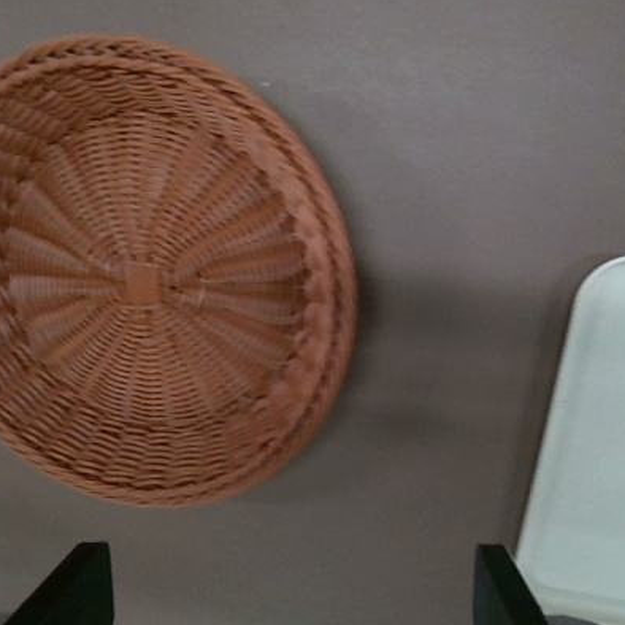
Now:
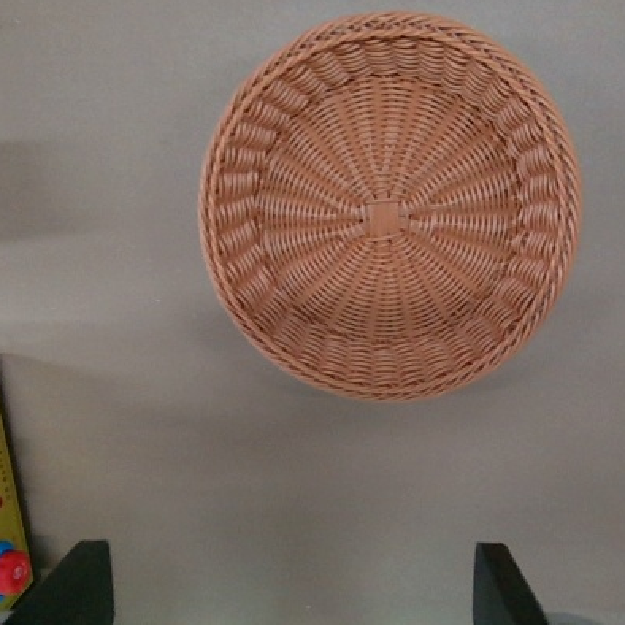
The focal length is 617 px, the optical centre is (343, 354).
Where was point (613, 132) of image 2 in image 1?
[430, 230]
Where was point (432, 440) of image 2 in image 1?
[194, 545]
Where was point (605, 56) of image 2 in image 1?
[428, 136]
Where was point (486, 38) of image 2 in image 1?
[249, 92]
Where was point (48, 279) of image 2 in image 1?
out of view
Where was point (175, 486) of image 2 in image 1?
out of view
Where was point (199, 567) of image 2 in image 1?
out of view
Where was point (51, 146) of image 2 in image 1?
out of view
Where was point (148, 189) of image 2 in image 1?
out of view
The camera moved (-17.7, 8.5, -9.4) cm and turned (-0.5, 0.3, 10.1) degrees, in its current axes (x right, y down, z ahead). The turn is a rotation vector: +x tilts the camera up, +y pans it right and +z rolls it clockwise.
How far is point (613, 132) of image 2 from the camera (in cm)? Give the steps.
Match in image 1: (430, 230)
Lens distortion: small
Without the rotation = (430, 230) rotated by (0.5, -0.3, -10.1) degrees = (403, 211)
Disparity in x = 403 - 613 = -210 px
Pixels from centre = 403 - 343 = 60 px
Depth = (focal length * move right - pixels from centre * move ahead) / disparity = (617 * (-17.7) - 60 * (-9.4)) / (-210) = (-10920.9 - (-564)) / (-210) = -10356.9 / (-210) = 49.3 cm
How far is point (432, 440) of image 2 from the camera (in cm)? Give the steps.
Match in image 1: (194, 545)
Lens distortion: small
Without the rotation = (194, 545) rotated by (0.5, -0.3, -10.1) degrees = (226, 563)
Disparity in x = 226 - 432 = -206 px
Pixels from centre = 226 - 343 = -117 px
Depth = (focal length * move right - pixels from centre * move ahead) / disparity = (617 * (-17.7) - (-117) * (-9.4)) / (-206) = (-10920.9 - 1099.8) / (-206) = -12020.7 / (-206) = 58.4 cm
